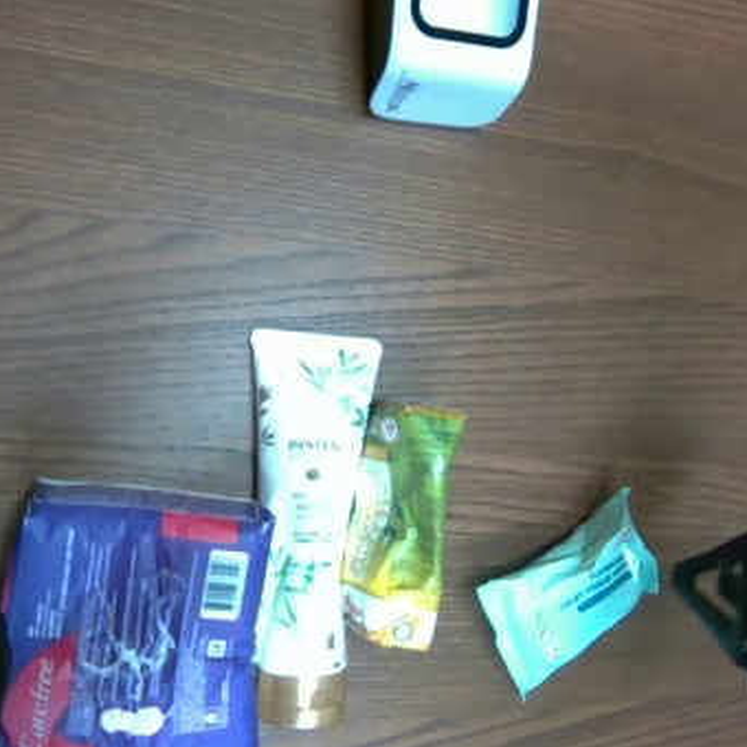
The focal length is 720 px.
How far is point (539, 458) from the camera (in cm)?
47.4
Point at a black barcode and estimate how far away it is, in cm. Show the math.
Pixel: (227, 565)
Edges: (219, 618), (229, 553)
Size in the image = sqrt((229 - 219)^2 + (618 - 553)^2) = 66 px
Physical size ≈ 3.2 cm
Distance = focal length * physical size / size in the image = 720 * 3.2 / 66 = 34.9 cm
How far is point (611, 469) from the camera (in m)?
0.490
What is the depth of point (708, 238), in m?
0.533
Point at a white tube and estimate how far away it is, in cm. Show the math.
Pixel: (315, 368)
Edges: (316, 335), (316, 726)
Size in the image = 726 - 335 = 391 px
Physical size ≈ 21.4 cm
Distance = focal length * physical size / size in the image = 720 * 21.4 / 391 = 39.4 cm
